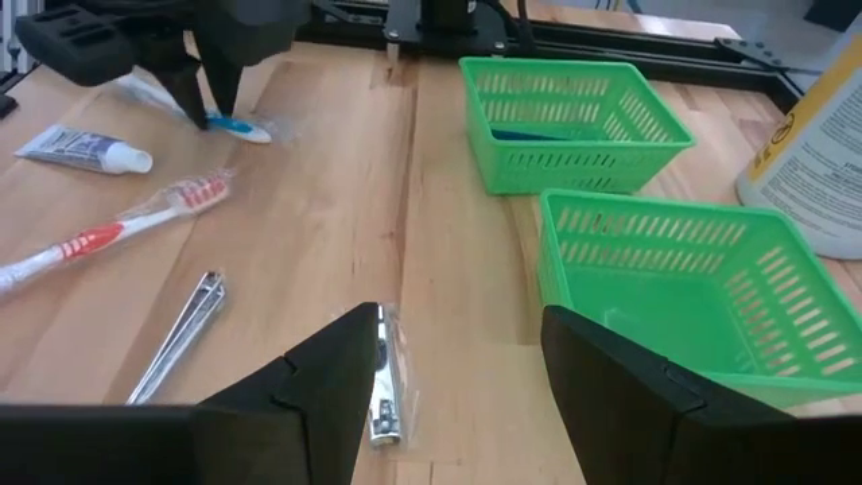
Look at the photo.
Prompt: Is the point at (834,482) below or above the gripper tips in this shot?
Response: Below.

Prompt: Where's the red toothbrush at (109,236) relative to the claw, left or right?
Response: Left.

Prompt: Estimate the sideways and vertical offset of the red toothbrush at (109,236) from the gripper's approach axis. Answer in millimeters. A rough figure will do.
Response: 198mm to the left, then 30mm down.

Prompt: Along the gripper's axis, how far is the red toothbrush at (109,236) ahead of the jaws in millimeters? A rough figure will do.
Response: 145mm.

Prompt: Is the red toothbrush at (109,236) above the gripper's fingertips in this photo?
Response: Yes.

